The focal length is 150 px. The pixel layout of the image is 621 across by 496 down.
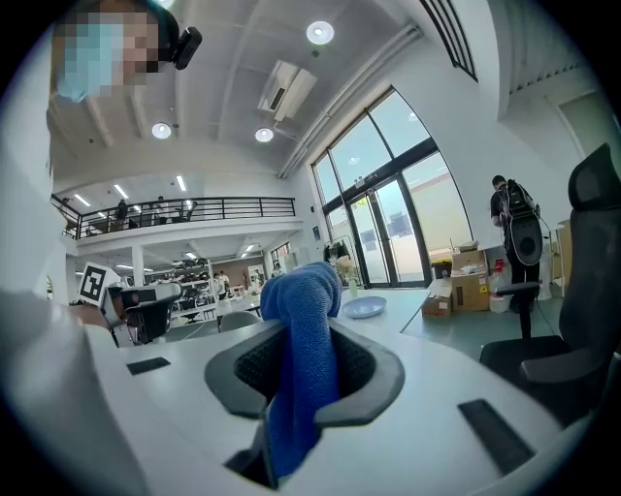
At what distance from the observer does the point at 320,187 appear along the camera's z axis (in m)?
4.73

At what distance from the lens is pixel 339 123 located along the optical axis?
324.8 cm

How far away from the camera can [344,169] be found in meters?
3.80

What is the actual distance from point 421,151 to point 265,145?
4992 mm

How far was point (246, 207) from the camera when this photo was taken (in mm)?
4600

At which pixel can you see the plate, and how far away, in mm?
(364, 307), 766 mm

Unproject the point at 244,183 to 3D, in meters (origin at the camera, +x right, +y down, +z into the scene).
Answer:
(-2.292, -2.209, 4.754)

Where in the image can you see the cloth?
(302, 339)

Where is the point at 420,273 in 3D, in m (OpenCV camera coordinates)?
(2.245, 0.566, 2.497)

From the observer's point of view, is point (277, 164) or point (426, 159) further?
point (277, 164)

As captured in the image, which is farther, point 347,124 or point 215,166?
point 215,166

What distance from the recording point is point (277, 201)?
5.24m

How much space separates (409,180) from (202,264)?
17.818 ft

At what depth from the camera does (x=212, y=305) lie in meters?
3.47

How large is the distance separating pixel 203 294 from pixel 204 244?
2.27 m

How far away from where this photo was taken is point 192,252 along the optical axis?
517.7cm

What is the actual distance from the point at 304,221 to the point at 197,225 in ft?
11.14

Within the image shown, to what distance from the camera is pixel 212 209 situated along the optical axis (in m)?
4.10

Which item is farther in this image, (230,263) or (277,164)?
(230,263)
